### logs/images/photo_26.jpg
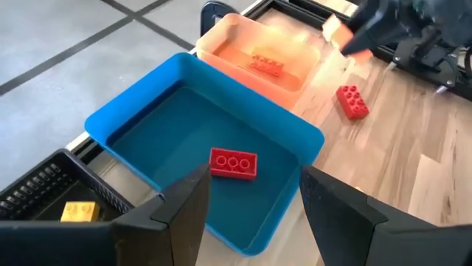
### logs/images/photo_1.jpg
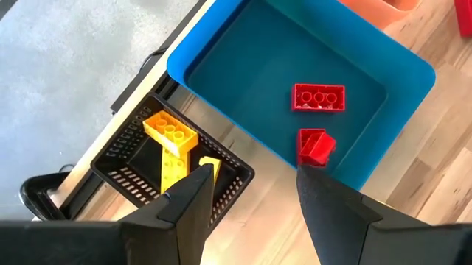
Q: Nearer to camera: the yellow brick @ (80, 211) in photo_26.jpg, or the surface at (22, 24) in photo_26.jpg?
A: the yellow brick @ (80, 211) in photo_26.jpg
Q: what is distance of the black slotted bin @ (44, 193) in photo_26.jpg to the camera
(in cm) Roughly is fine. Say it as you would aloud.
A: twenty-eight centimetres
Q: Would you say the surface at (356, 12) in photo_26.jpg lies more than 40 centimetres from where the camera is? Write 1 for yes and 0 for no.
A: 0
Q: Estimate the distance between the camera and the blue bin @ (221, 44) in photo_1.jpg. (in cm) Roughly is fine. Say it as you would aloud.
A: thirty-three centimetres
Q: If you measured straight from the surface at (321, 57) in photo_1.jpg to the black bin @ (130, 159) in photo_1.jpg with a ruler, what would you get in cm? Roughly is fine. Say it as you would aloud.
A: thirty centimetres
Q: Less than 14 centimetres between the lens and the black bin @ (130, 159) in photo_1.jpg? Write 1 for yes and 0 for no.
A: 0
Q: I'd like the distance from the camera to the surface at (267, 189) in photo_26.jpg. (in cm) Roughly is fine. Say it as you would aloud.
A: thirty-four centimetres
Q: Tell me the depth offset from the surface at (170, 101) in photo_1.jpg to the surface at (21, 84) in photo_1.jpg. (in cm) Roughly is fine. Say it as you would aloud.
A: eighty-nine centimetres
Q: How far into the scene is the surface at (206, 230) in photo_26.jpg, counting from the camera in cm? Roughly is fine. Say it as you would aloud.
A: thirty centimetres
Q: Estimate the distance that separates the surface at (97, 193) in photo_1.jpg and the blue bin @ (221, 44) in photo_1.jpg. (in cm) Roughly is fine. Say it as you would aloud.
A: twenty-six centimetres
